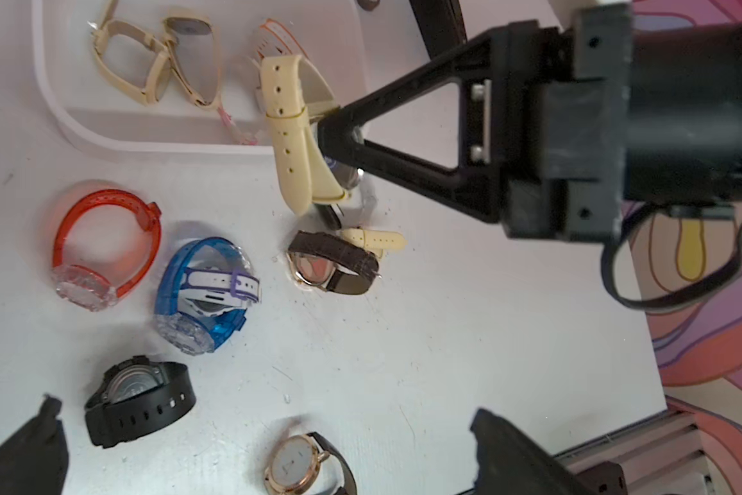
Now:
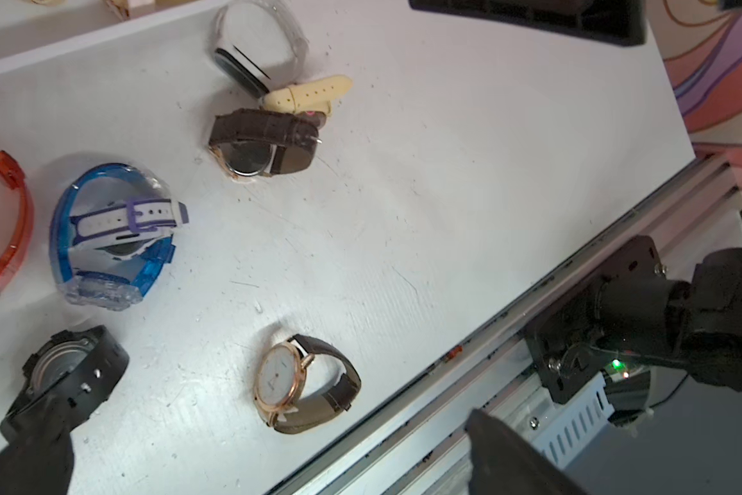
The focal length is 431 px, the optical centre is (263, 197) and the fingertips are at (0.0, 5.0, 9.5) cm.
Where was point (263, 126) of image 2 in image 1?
[340, 251]
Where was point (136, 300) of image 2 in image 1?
[209, 350]
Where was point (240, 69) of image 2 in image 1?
[324, 203]
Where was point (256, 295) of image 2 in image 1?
[288, 386]
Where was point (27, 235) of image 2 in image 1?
[147, 270]
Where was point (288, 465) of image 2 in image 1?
out of view
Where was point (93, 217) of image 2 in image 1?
[203, 273]
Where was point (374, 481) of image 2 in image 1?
out of view
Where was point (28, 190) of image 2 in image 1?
[160, 236]
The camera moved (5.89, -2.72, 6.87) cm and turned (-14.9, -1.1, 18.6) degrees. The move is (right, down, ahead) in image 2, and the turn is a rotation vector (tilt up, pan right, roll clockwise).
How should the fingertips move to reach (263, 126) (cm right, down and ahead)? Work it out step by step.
Same point in image 1: (340, 251)
Lens distortion: small
With the camera's turn undone = (340, 251) rotated by (14.9, 1.1, -18.6) degrees = (344, 111)
Disparity in x = 344 − 263 = 81 px
Pixels from centre = 344 − 263 = 81 px
Depth = (focal length × move right − pixels from centre × move ahead) / disparity = (431 × 5.89 − 81 × 6.87) / 81 = (2538.59 − 556.47) / 81 = 1982.12 / 81 = 24.5 cm
Right of the camera ≈ 0.0 cm
Down from the camera ≈ -3.8 cm
From the fingertips = (right, down, depth) − fingertips = (0.0, -3.8, 24.5) − (0.0, 5.0, 9.5) = (0.0, -8.8, 15.0) cm
Between the fingers? no
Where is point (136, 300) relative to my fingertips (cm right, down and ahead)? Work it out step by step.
Same point in image 1: (209, 350)
Lens distortion: small
With the camera's turn undone = (209, 350) rotated by (14.9, 1.1, -18.6) degrees = (251, 241)
Disparity in x = 251 − 136 = 115 px
Pixels from centre = 251 − 263 = -12 px
Depth = (focal length × move right − pixels from centre × move ahead) / disparity = (431 × 5.89 − (-12) × 6.87) / 115 = (2538.59 − (-82.44)) / 115 = 2621.03 / 115 = 22.8 cm
Right of the camera ≈ -6.7 cm
Down from the camera ≈ 5.1 cm
From the fingertips = (right, down, depth) − fingertips = (-6.7, 5.1, 22.8) − (0.0, 5.0, 9.5) = (-6.7, 0.1, 13.3) cm
Between the fingers? no
